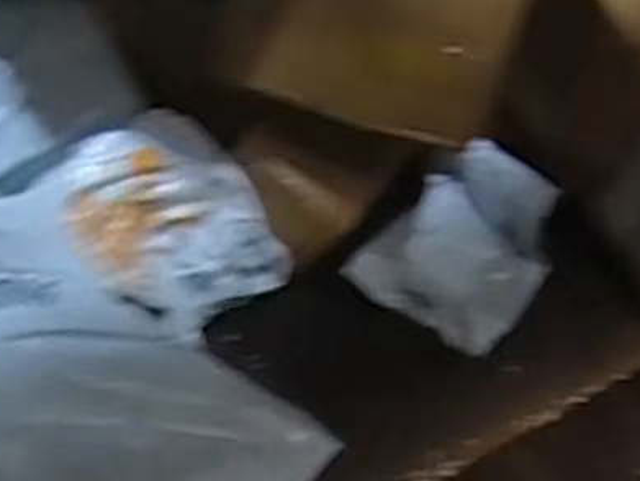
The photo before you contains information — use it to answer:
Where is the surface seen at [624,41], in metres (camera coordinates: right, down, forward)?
(0.199, -0.130, 0.711)

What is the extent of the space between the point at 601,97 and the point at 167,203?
0.984ft

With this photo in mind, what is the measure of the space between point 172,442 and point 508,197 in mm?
317

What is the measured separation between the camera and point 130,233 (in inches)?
28.66

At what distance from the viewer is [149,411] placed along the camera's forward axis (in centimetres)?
65.3

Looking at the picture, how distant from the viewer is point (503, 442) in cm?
71.6

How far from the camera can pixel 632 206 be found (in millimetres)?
747

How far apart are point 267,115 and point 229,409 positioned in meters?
0.20

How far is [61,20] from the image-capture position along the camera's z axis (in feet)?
2.43

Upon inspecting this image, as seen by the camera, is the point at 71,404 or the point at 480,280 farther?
the point at 480,280

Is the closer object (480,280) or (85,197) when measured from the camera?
(85,197)

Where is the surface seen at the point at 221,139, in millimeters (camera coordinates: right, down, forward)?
(-66, -67, 753)

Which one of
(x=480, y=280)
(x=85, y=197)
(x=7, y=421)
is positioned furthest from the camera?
(x=480, y=280)

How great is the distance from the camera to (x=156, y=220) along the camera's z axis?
73.3 cm

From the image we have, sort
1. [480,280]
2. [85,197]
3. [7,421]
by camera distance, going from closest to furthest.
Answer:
[7,421], [85,197], [480,280]

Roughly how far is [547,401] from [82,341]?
1.054 feet

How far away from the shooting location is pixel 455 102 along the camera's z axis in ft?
2.17

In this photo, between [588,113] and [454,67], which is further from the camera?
[588,113]

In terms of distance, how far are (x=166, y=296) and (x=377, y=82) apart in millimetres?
216

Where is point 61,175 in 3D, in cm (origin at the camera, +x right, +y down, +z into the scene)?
(-16.2, -4.0, 70.8)

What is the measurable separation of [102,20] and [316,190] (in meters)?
0.19

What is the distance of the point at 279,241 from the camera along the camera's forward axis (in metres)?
0.76

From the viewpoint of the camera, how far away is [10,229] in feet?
2.31
